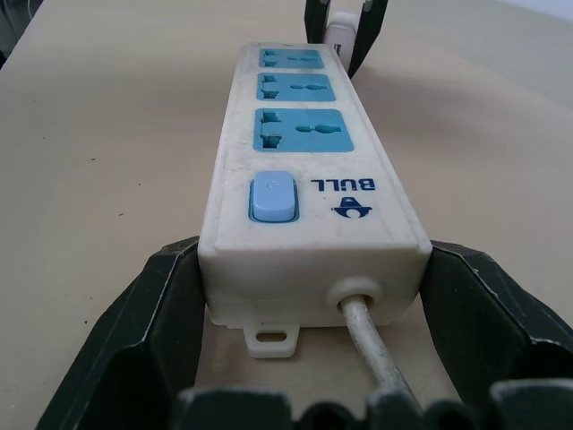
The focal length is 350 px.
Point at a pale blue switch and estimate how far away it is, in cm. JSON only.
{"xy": [271, 197], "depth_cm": 8.6}
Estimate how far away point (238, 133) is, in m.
0.115
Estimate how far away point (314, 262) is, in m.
0.080
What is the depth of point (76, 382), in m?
0.055
